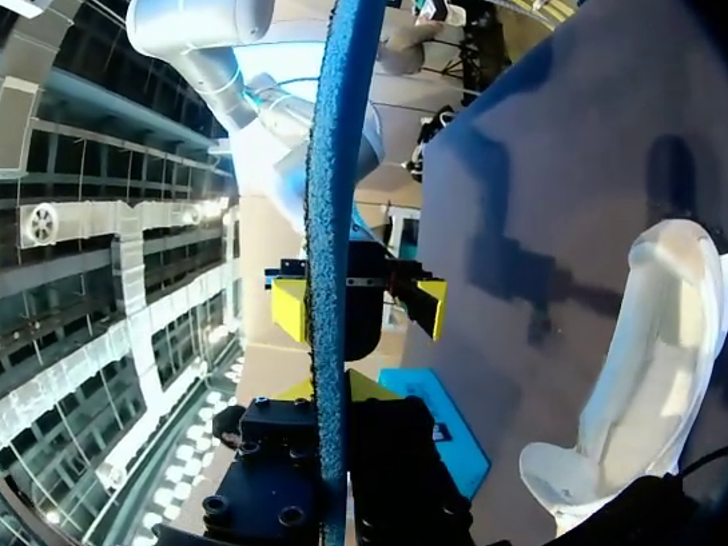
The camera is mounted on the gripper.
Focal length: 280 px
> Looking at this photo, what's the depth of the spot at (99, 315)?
about 340.9 centimeters
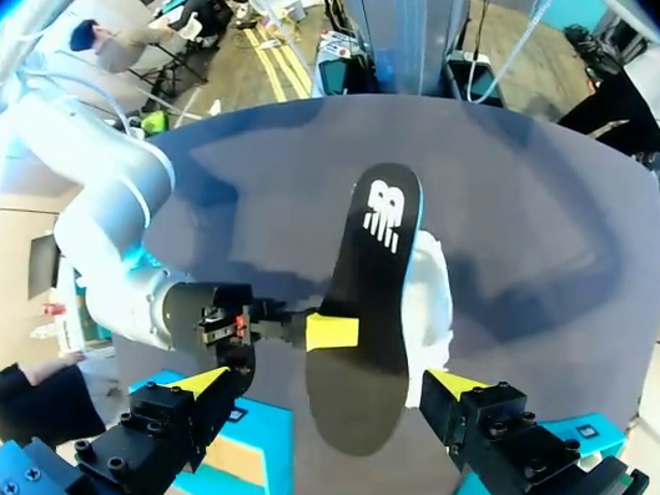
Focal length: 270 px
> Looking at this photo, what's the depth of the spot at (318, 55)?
about 97.1 centimeters
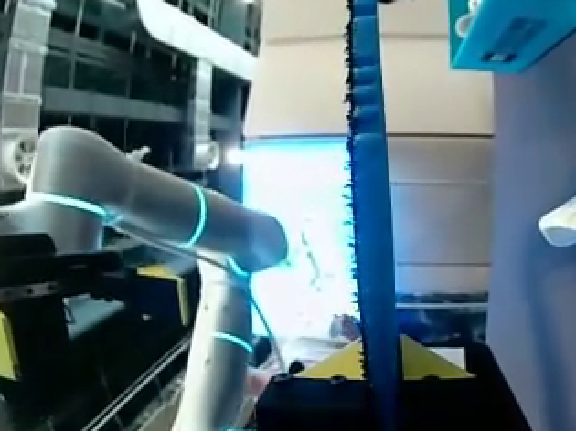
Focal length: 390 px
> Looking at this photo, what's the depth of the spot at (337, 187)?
about 192.2 centimeters
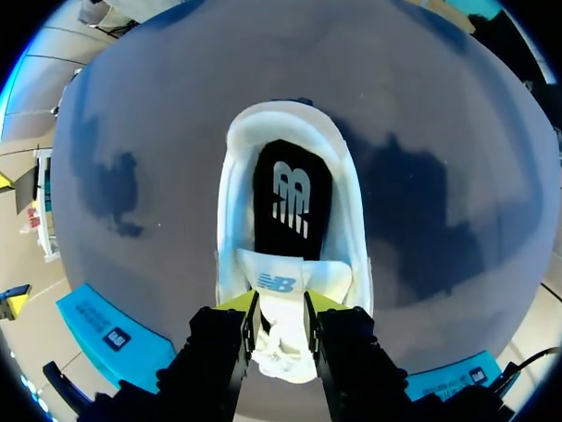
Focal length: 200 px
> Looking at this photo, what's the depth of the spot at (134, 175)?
about 22.0 centimeters
